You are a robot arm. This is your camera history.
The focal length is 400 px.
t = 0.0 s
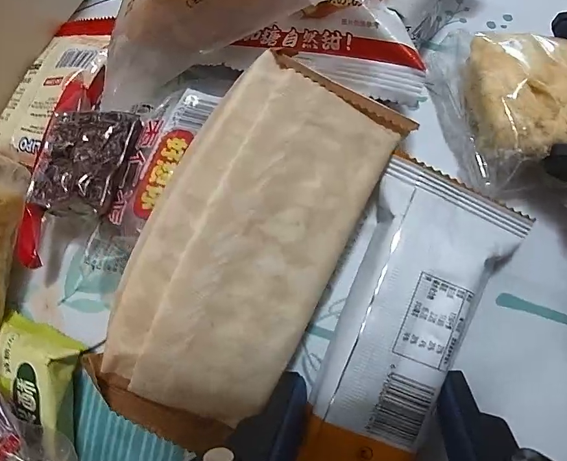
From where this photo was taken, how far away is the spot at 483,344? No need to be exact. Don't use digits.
twelve centimetres

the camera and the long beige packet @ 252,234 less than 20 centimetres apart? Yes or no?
yes

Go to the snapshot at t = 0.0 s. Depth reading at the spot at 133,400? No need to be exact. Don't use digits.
eleven centimetres

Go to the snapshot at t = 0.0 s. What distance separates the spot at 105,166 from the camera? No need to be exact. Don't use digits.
thirteen centimetres

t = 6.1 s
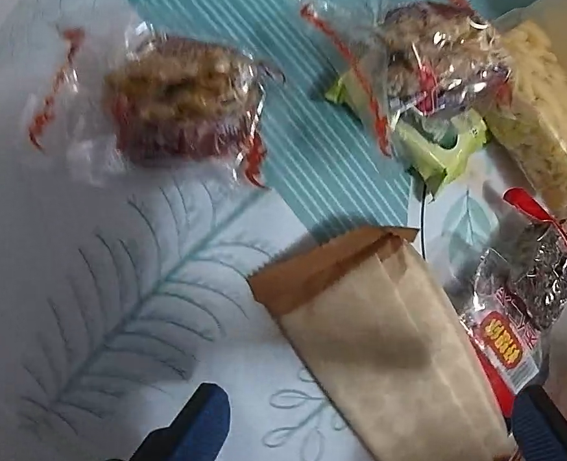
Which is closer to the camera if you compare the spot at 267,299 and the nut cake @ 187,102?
the nut cake @ 187,102

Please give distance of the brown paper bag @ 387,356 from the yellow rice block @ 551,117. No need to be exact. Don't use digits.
twelve centimetres

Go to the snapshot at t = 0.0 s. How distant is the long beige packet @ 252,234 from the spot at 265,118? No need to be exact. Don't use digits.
three centimetres

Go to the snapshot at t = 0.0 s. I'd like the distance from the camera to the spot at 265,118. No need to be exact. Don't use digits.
eleven centimetres

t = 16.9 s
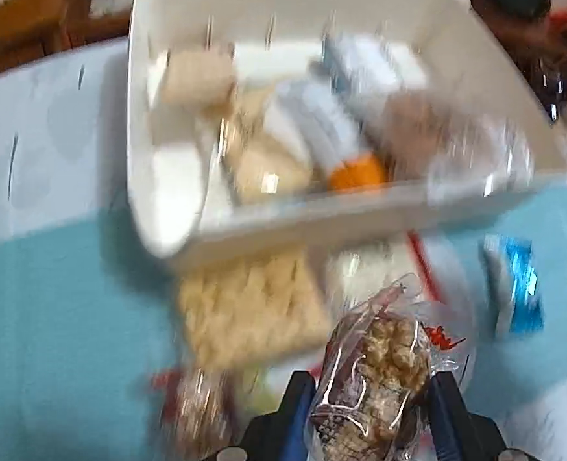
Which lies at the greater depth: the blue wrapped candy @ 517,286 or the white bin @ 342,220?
the blue wrapped candy

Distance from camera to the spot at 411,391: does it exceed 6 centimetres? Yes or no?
yes

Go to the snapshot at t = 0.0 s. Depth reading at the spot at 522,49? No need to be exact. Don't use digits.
twelve centimetres

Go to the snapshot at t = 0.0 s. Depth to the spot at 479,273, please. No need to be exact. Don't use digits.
eleven centimetres

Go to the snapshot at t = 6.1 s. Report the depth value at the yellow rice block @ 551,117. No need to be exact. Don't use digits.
fourteen centimetres

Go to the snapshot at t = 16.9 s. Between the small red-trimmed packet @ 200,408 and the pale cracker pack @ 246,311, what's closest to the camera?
the small red-trimmed packet

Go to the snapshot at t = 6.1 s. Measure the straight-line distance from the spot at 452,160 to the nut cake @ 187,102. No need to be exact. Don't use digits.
ten centimetres

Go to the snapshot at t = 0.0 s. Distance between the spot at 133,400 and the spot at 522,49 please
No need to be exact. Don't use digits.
eighteen centimetres

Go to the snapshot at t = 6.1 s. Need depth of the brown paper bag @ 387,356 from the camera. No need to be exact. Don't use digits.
fourteen centimetres

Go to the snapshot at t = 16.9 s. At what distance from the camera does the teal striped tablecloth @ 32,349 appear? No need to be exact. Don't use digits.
twenty-three centimetres

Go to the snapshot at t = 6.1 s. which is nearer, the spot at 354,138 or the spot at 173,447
the spot at 173,447

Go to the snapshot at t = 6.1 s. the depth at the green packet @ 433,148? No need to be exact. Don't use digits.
fifteen centimetres

